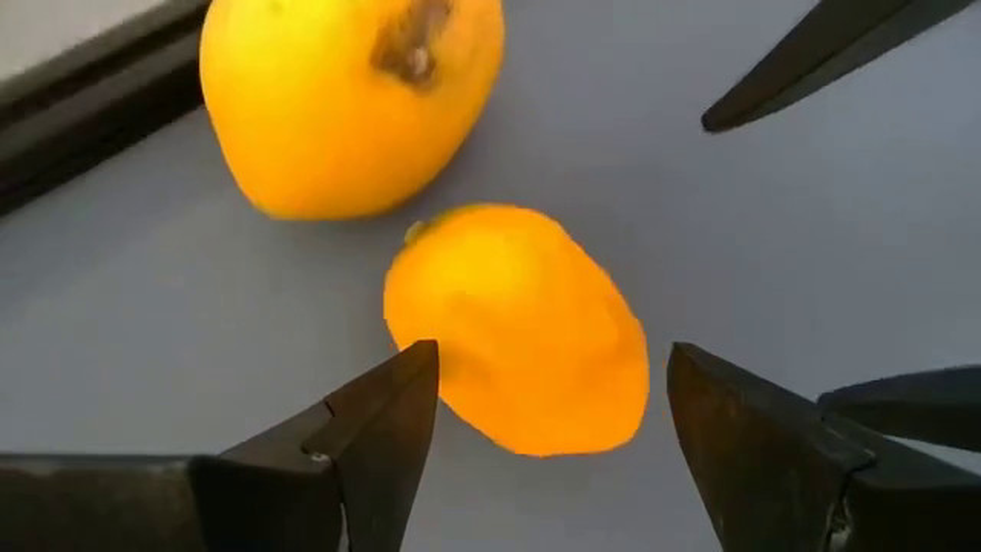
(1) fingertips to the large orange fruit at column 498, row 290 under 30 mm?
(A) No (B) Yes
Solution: B
